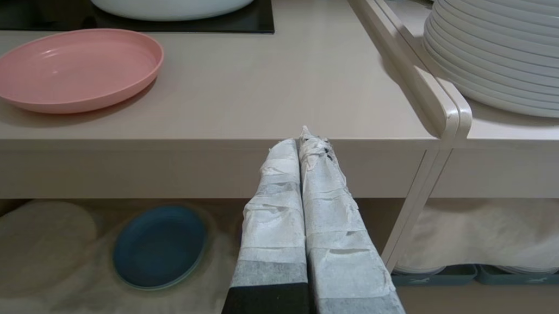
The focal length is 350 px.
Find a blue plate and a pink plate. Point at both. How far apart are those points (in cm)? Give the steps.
Blue plate: pixel (159, 246), depth ≈ 72.7 cm
Pink plate: pixel (75, 69), depth ≈ 43.7 cm
Offset in the image plane ≈ 29.2 cm
Depth offset = 72.7 - 43.7 = 29.0 cm
Straight-line distance = sqrt(offset in the image plane^2 + depth offset^2) = sqrt(29.2^2 + 29.0^2) = 41.2 cm
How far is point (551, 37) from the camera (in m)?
0.329
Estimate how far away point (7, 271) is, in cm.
68.6
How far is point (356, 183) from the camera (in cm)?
40.1
